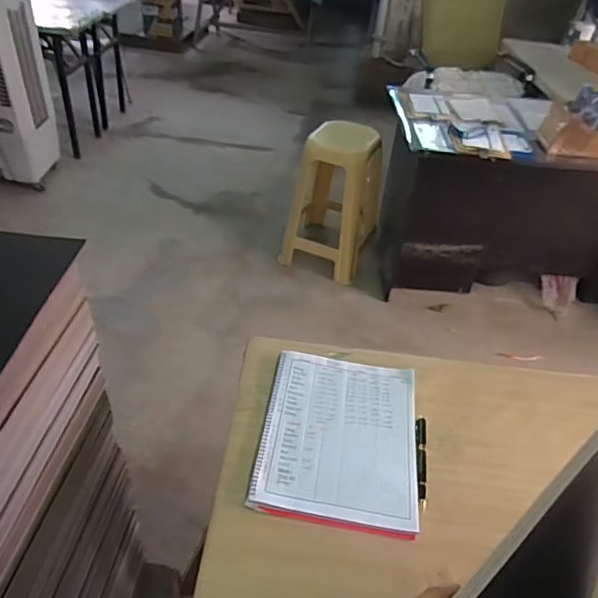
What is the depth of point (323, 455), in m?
0.790
